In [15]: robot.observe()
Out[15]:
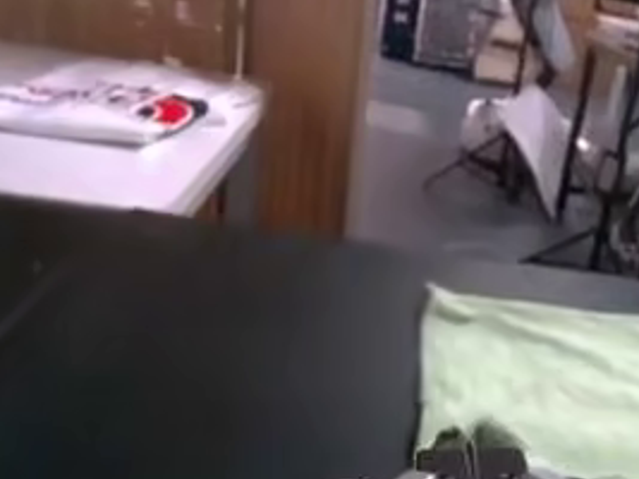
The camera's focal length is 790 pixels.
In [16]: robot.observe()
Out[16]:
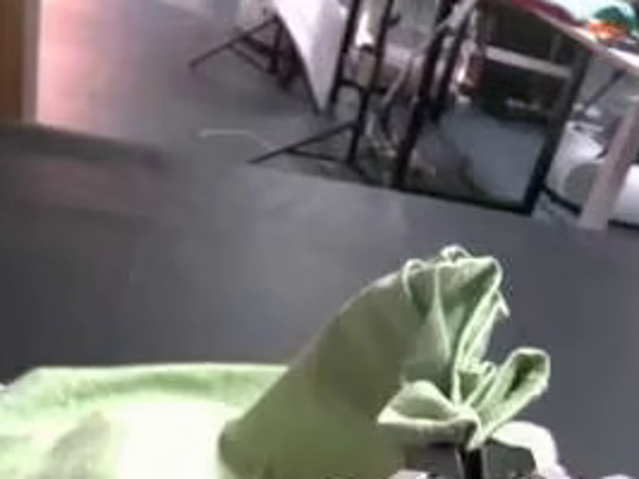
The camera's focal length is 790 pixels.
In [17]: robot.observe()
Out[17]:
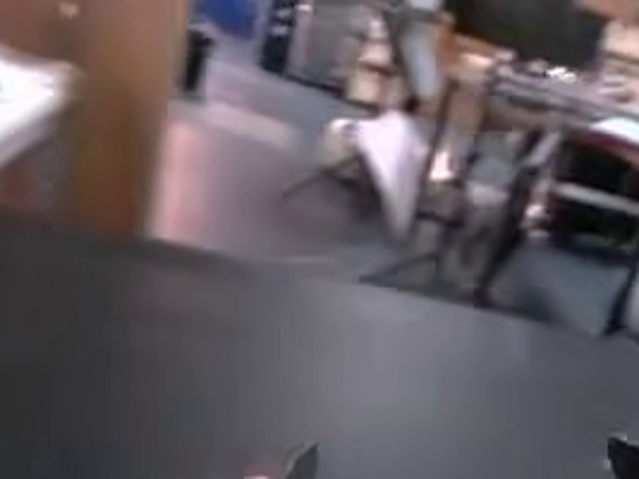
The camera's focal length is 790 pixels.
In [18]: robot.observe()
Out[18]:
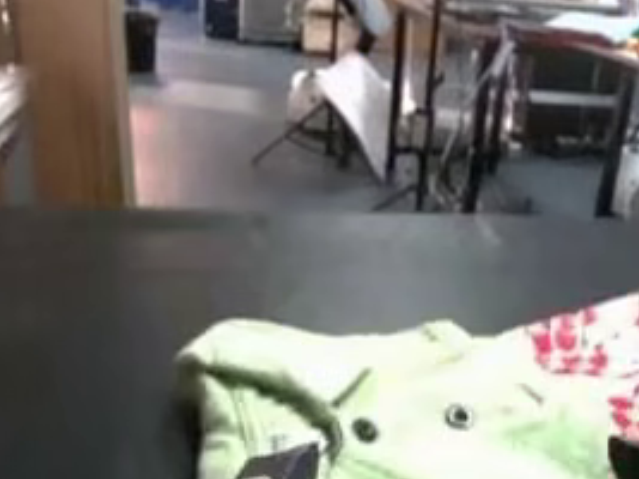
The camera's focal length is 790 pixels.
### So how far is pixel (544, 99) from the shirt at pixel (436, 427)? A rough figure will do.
approx. 3884mm

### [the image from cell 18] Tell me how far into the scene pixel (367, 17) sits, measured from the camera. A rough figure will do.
approx. 3853mm

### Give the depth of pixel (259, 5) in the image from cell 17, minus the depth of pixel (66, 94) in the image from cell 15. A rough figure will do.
5987mm

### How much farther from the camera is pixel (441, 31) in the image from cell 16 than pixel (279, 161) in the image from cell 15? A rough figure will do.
1081mm

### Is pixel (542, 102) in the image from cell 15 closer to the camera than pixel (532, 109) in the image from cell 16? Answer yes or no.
yes

